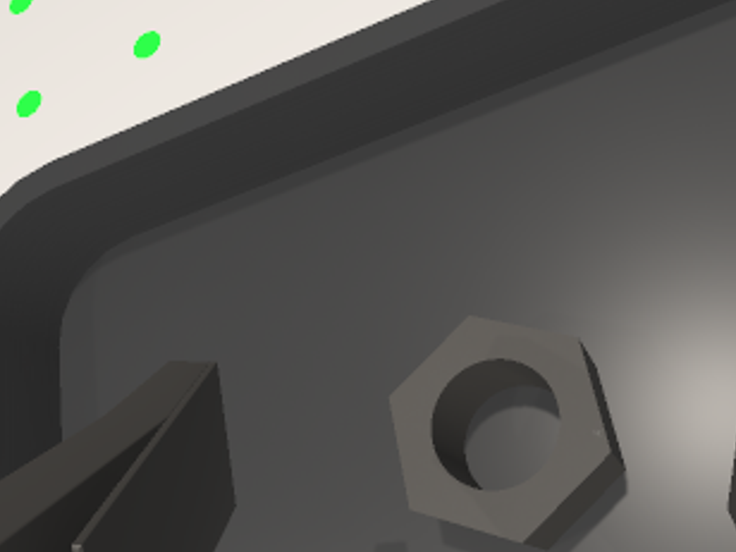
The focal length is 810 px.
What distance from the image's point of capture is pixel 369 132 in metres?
0.20

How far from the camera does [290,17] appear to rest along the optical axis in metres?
0.24

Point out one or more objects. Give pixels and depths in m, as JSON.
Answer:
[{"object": "tray", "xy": [691, 194], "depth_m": 0.168}, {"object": "nut", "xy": [450, 412], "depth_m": 0.160}]

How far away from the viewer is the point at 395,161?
0.20 m

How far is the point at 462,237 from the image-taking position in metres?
0.19
